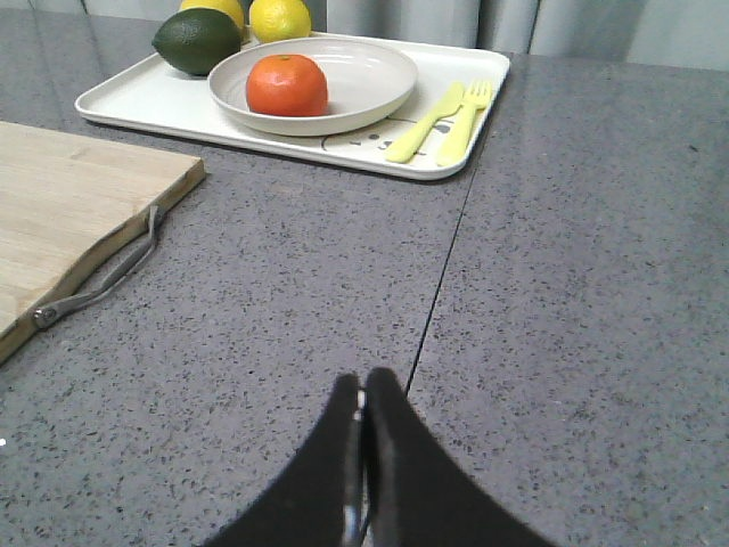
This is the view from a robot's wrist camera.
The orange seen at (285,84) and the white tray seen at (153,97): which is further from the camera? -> The white tray.
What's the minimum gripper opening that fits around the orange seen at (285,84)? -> 6.8 cm.
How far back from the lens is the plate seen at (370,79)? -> 60.1 cm.
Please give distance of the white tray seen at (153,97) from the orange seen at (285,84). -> 18.0 cm.
